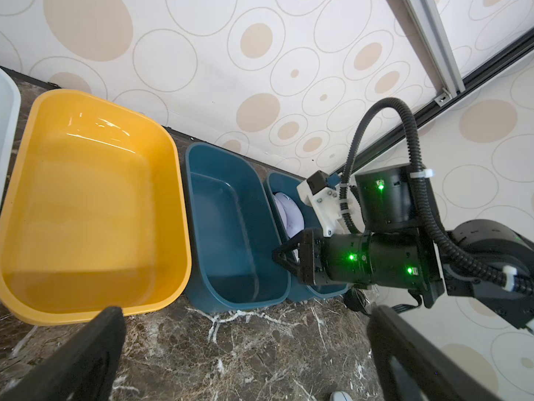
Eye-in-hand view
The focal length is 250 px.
| end effector tip to the yellow plastic box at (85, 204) distance | 27.8 centimetres. |
